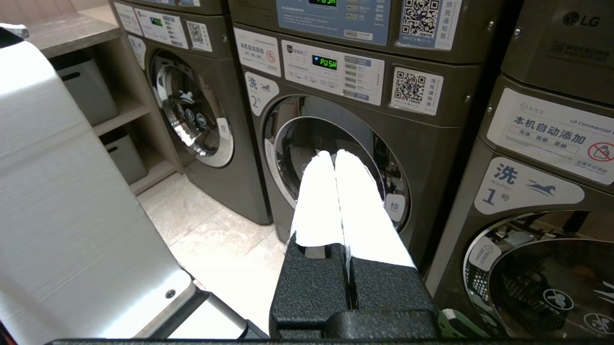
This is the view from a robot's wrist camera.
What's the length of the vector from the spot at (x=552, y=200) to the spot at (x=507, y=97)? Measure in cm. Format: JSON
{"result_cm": 20.8}
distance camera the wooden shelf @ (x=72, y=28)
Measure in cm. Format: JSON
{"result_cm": 139.6}
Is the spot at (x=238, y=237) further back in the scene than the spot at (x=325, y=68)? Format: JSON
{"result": true}
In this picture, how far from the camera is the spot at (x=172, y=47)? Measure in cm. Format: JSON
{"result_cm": 112.5}
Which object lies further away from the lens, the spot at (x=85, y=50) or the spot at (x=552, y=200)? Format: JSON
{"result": "spot at (x=85, y=50)"}
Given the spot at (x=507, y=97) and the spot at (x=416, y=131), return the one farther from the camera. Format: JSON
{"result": "spot at (x=416, y=131)"}
